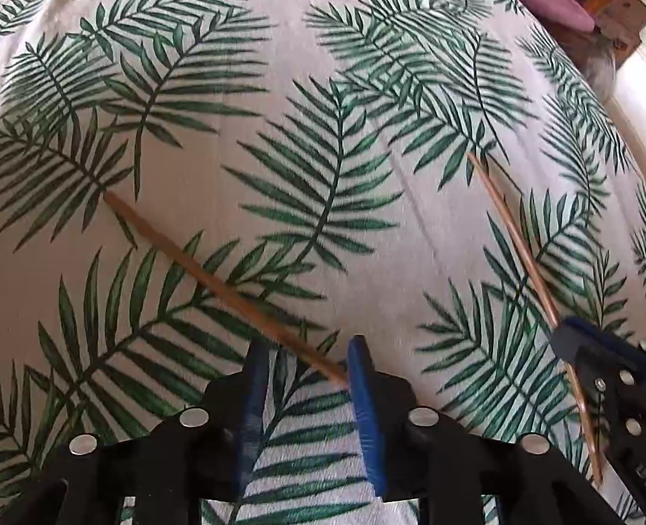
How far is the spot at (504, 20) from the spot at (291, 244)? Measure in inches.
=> 13.3 inches
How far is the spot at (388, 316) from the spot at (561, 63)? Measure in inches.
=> 13.5 inches
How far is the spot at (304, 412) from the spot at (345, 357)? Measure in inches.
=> 1.1 inches
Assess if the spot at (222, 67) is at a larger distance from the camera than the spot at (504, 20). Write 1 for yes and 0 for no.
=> 0
